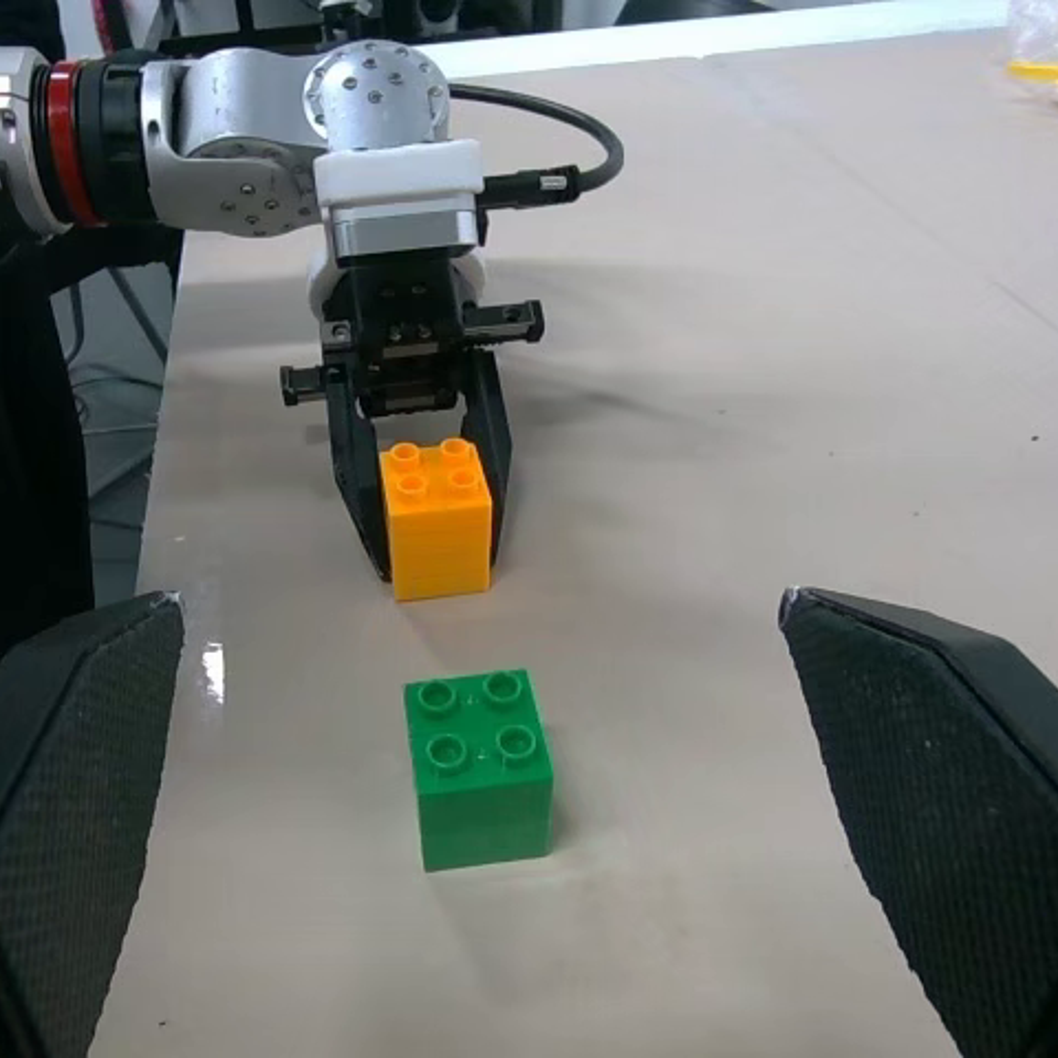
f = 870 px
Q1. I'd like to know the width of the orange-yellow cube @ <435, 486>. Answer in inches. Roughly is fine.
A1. Best guess: 1in.

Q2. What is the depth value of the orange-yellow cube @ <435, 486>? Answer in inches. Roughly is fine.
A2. 10in or so.

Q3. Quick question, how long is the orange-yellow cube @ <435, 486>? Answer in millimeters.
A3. 45mm.

